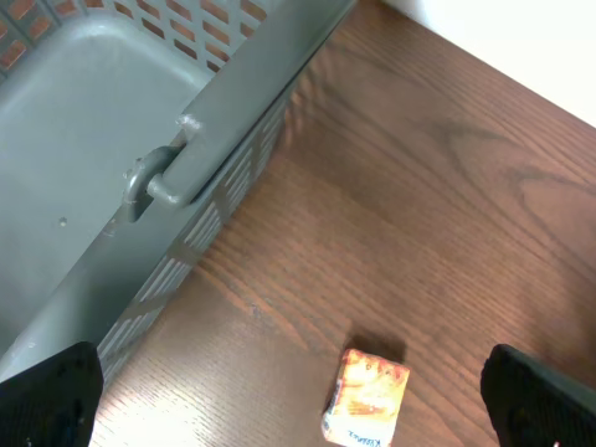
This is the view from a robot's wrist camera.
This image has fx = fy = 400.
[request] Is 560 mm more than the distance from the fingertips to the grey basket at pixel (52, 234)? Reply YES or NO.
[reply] YES
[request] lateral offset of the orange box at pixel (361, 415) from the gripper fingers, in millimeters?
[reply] It comes to 58 mm right.
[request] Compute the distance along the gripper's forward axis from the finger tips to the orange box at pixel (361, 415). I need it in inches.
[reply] Approximately 6.0 in.
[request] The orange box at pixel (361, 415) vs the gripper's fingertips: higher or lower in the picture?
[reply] The orange box at pixel (361, 415) is lower in the picture.
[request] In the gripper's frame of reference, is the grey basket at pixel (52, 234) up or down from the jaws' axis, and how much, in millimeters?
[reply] Go 93 mm down.
